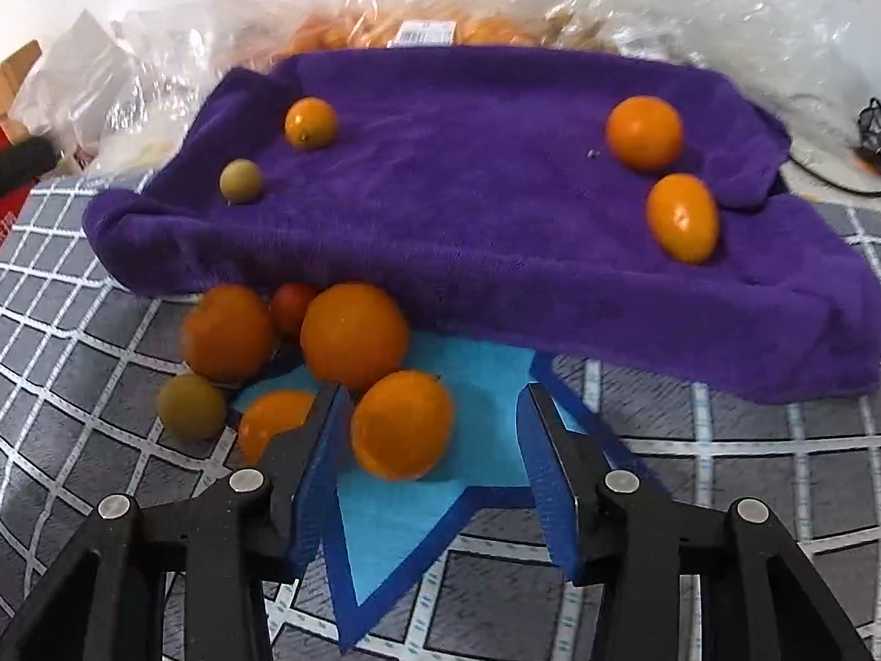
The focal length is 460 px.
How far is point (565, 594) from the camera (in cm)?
10.6
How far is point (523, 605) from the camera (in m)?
0.106
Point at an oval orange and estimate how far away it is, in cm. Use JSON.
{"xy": [682, 216], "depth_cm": 16.6}
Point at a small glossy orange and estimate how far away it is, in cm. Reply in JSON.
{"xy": [310, 121], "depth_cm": 25.5}
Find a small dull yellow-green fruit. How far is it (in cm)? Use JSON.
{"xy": [240, 179], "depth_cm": 23.3}
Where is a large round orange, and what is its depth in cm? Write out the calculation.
Location: (354, 335)
Opposite edges: (307, 365), (398, 306)
Size in pixels = √((398 - 307)² + (365 - 306)²) = 108 px
Real size ≈ 3.8 cm
Depth = focal length × real size / size in pixels = 460 × 3.8 / 108 = 16.2 cm
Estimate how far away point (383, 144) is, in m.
0.264
